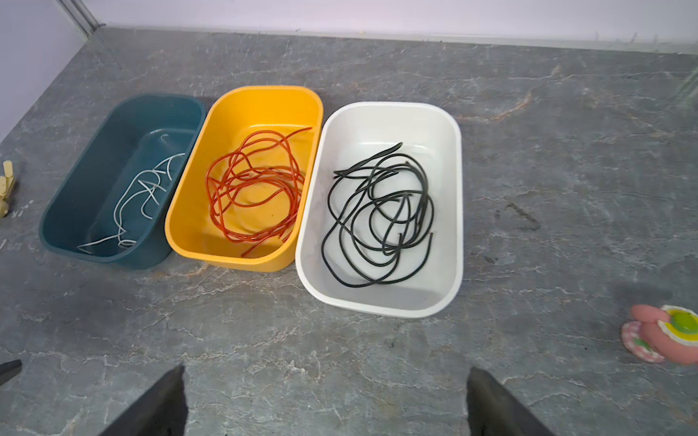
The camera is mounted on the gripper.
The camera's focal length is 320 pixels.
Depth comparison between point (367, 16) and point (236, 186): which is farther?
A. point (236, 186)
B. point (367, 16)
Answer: B
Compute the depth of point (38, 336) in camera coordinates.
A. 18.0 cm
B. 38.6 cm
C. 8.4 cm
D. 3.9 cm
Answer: B
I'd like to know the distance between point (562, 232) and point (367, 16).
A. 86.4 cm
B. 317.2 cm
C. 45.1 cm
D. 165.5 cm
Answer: C
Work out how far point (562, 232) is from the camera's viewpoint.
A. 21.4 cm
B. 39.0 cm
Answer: B
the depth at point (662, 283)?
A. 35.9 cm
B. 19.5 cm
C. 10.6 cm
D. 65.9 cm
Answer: A
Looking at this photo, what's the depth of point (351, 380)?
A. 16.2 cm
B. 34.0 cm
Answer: B
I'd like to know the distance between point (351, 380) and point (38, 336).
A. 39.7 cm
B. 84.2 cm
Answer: A
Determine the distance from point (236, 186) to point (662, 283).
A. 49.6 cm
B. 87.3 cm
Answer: A
